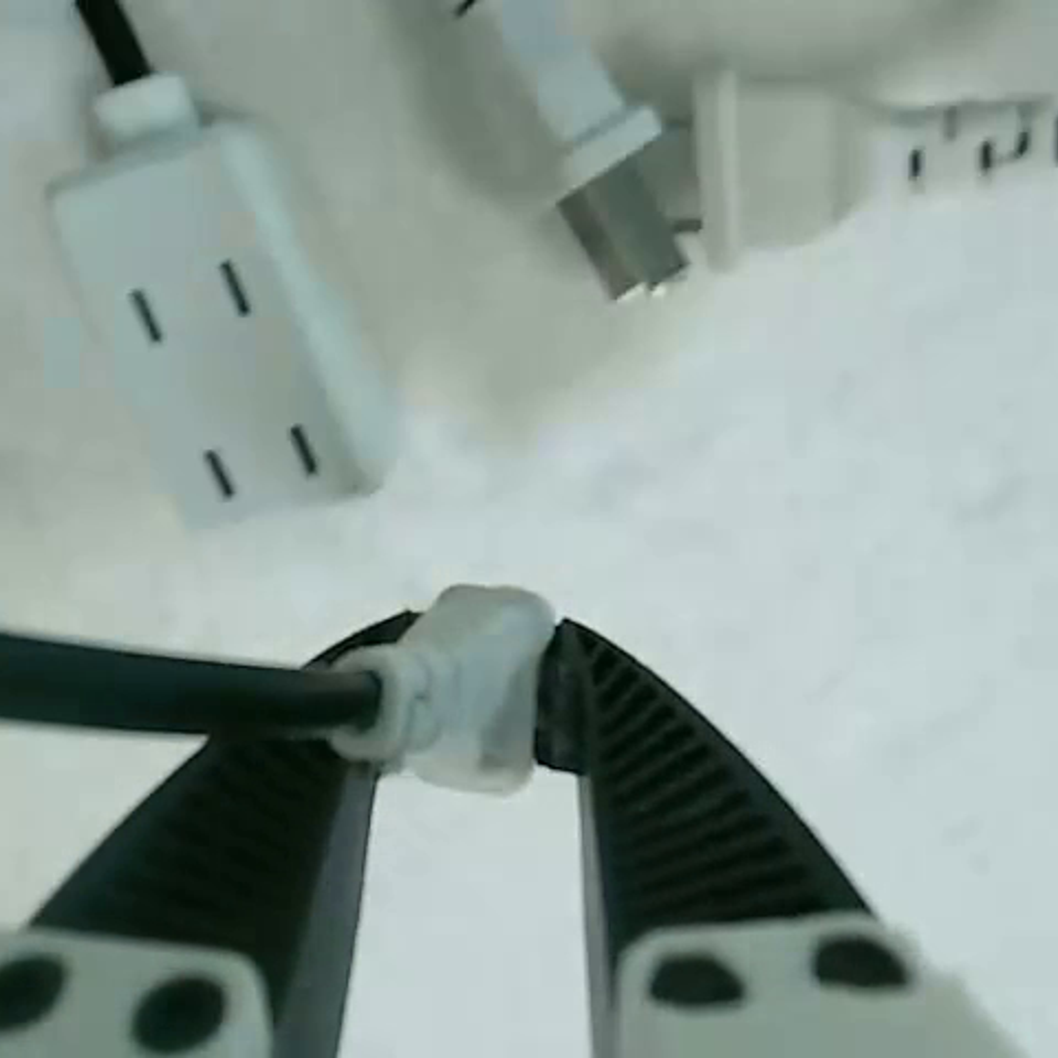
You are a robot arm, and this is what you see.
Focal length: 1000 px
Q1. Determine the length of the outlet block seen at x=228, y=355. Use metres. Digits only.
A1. 0.057

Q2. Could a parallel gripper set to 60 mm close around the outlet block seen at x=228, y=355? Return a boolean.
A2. True

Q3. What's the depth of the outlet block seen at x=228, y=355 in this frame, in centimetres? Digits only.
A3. 11.9

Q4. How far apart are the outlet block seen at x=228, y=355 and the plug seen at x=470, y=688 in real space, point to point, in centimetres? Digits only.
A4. 4.9

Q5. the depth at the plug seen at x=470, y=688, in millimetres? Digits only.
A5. 119

